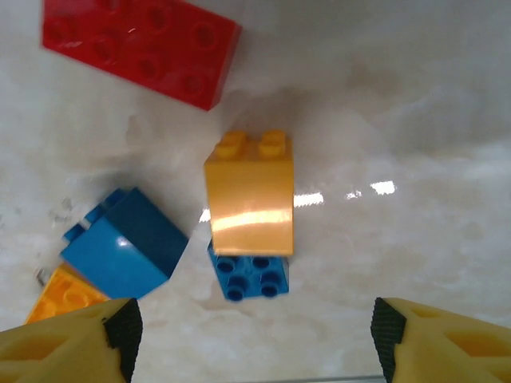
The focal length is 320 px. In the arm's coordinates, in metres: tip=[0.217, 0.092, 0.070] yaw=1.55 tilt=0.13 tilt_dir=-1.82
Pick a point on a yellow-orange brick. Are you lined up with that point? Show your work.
Yellow-orange brick: at (249, 196)
Where the gripper would land: (266, 253)
Offset right in the picture ≈ -0.006 m
Offset up in the picture ≈ 0.024 m
Picture right, in the arm's axes = (cos(yaw), sin(yaw)) = (cos(1.55), sin(1.55)) = (0.021, 1.000)
Picture up, in the arm's axes = (-sin(yaw), cos(yaw)) = (-1.000, 0.021)
Move = offset right · picture right + offset up · picture up = -0.006 · (0.021, 1.000) + 0.024 · (-1.000, 0.021) = (-0.024, -0.005) m
Goal = tip + move = (0.217, 0.092) + (-0.024, -0.005) = (0.193, 0.087) m
Distance to move = √((-0.024)² + (-0.005)²) = 0.025 m
Lined up (within 0.02 m)? 0.025 ≥ 0.02, so no
